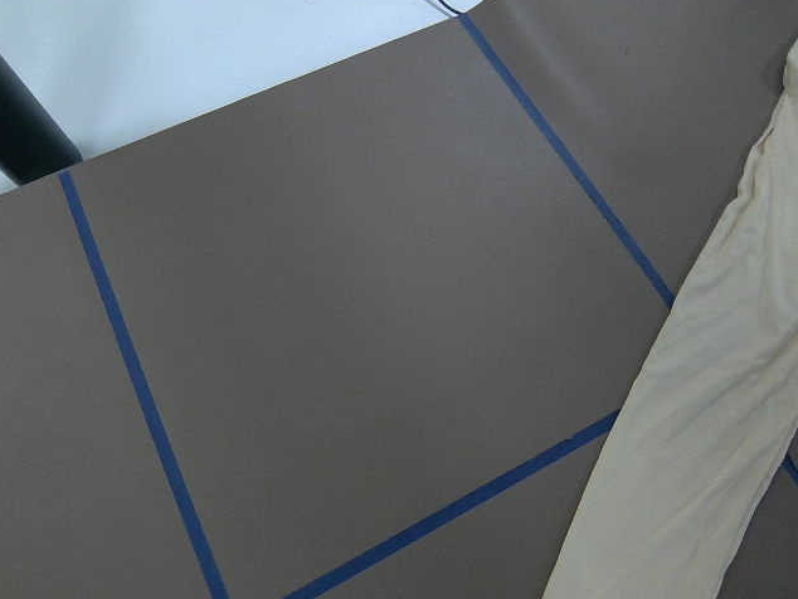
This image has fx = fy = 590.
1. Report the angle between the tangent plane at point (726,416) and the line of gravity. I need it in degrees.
90 deg
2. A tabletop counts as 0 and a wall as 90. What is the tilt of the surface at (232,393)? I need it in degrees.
0 deg
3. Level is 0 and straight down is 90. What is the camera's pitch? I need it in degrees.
69 deg
